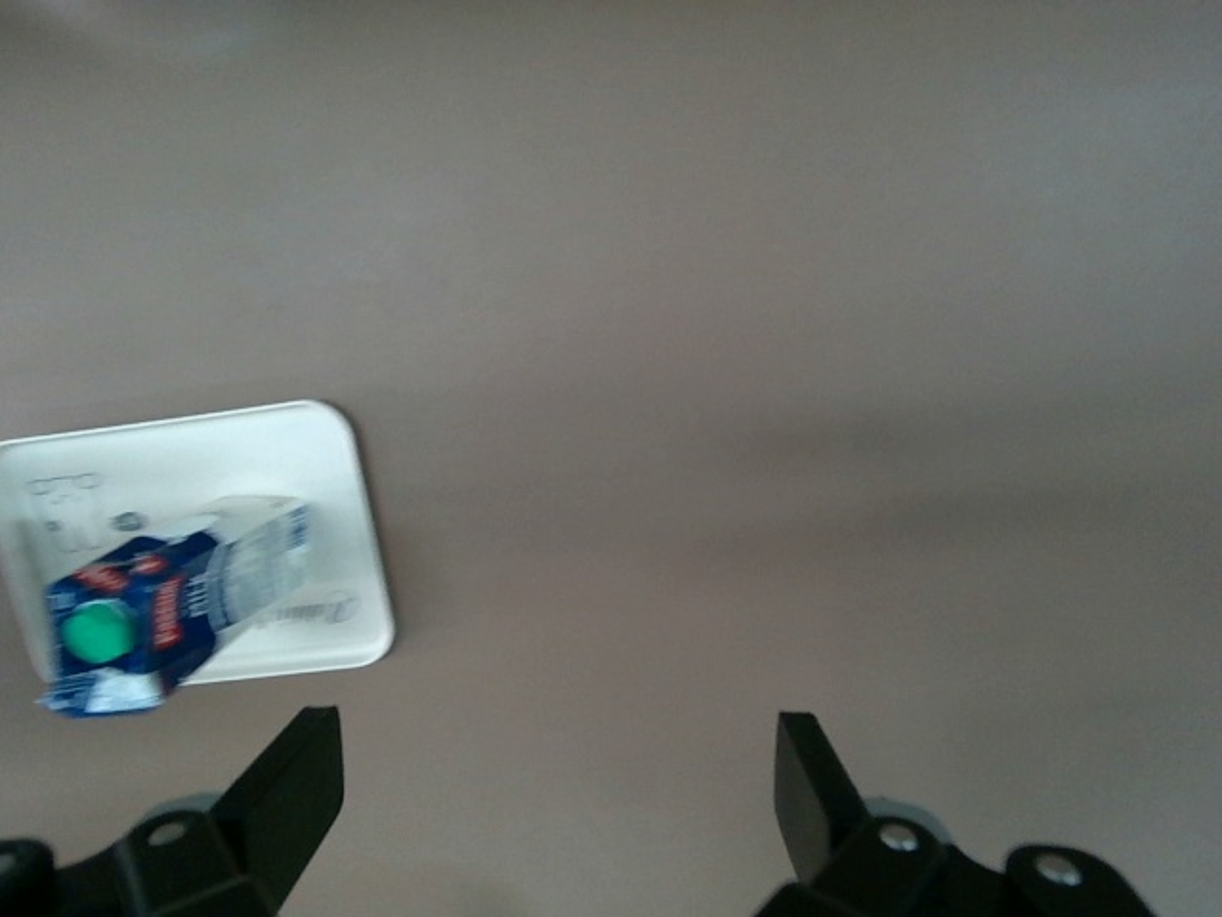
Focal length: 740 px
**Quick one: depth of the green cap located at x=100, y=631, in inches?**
It's about 15.6 inches away.

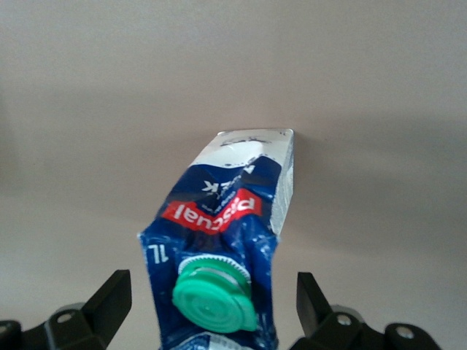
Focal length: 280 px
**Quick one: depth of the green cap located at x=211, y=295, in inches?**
It's about 4.2 inches away.

